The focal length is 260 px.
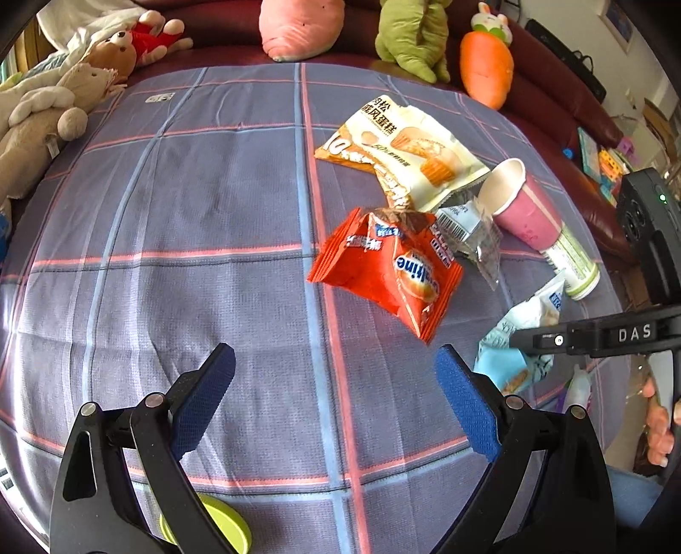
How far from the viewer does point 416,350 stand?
162 millimetres

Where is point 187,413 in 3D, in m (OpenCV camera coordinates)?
(-0.046, 0.043, 0.066)

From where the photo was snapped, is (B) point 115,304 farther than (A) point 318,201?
No

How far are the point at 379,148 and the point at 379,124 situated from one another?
31 millimetres

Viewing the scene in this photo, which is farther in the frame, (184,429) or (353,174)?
(353,174)

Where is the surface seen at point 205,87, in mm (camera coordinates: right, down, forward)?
(-191, -286, 282)

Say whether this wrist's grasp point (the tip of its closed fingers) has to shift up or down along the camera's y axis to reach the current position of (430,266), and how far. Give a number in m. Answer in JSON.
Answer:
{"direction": "up", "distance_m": 0.042}

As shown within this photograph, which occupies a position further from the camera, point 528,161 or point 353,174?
point 528,161

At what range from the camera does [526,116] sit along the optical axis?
2.495 ft

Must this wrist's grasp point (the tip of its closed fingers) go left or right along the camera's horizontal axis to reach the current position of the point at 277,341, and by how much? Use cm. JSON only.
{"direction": "left", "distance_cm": 3.2}

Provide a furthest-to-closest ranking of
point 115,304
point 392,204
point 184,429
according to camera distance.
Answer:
point 392,204
point 115,304
point 184,429

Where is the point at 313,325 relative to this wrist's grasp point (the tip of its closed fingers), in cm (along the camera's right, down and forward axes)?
(-1.2, -0.6, 2.7)

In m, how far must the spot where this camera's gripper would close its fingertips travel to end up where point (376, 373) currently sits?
0.041

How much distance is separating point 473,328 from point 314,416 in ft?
0.435

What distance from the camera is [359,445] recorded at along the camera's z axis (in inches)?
5.09

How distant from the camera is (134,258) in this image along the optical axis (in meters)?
0.154

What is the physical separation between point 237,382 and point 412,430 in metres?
0.109

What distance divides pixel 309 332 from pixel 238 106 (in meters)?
0.286

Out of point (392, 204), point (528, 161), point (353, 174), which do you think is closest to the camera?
point (392, 204)

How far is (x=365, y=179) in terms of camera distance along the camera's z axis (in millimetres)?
227

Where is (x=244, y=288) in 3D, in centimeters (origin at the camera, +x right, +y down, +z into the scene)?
(-5.7, 0.7, 16.1)

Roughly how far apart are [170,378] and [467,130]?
0.497m

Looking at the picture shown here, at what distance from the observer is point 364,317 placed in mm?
166

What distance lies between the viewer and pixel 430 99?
375 millimetres

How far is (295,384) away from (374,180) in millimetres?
185

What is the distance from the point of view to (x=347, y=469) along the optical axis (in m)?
0.121

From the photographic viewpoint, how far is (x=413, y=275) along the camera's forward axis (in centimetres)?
14.0
